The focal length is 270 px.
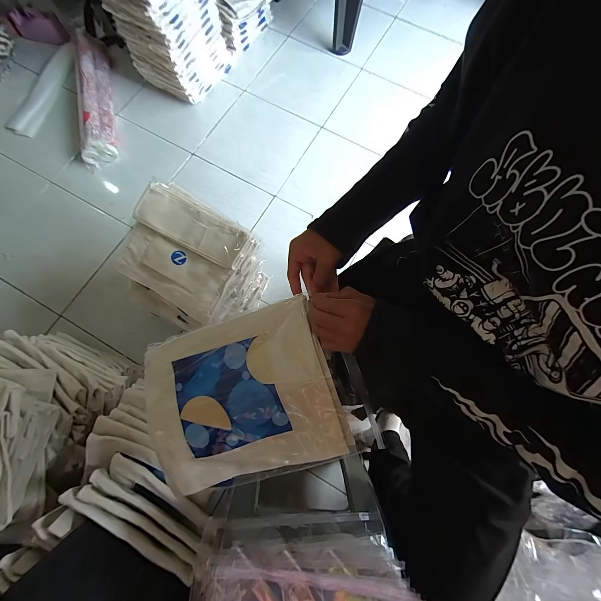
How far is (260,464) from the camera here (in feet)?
1.342

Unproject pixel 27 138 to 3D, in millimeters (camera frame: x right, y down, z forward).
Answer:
(-1149, -683, 1147)

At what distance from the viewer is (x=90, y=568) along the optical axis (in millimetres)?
476

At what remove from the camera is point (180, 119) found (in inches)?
46.94

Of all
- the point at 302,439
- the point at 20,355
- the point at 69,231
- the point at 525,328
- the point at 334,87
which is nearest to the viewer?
the point at 525,328

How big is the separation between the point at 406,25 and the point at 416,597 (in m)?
1.995

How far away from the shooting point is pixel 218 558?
1.236ft

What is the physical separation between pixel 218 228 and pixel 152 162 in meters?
0.788

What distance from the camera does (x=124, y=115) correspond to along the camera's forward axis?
1.181 meters

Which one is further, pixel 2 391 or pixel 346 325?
pixel 2 391

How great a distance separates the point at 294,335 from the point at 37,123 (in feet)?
5.207

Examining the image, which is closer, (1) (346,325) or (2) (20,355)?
(1) (346,325)

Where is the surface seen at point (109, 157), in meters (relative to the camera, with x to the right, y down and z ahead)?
(-0.771, -0.579, 1.100)

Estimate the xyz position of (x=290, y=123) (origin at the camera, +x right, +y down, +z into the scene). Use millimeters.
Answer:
(-44, -786, 1208)

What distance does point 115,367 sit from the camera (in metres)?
0.823

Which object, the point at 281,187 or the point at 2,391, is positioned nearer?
the point at 2,391

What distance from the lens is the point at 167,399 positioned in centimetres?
41.6

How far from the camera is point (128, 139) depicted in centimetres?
113.6

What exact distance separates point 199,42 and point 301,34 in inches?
21.23

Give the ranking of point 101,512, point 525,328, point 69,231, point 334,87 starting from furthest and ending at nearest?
point 334,87 → point 69,231 → point 101,512 → point 525,328

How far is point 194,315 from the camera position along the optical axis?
67.5cm

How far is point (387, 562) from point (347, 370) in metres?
0.267

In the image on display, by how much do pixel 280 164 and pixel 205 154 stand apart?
311 mm
